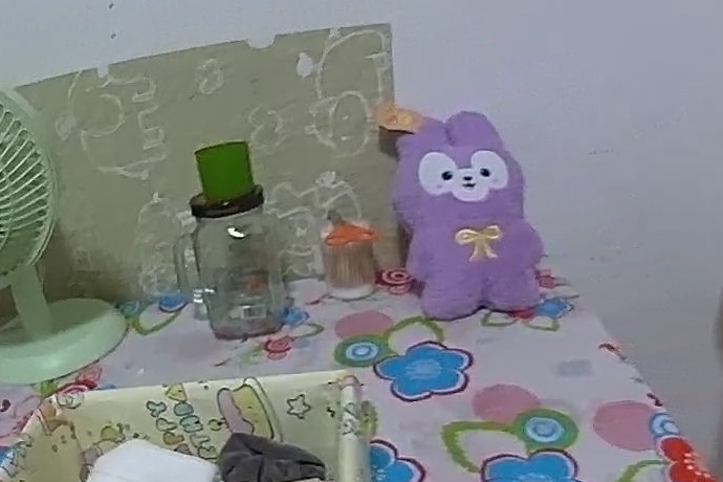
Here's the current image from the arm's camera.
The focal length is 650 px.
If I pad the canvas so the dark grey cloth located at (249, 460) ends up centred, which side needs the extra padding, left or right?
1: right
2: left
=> 2
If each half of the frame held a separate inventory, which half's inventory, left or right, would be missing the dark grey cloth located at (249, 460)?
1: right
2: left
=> 1
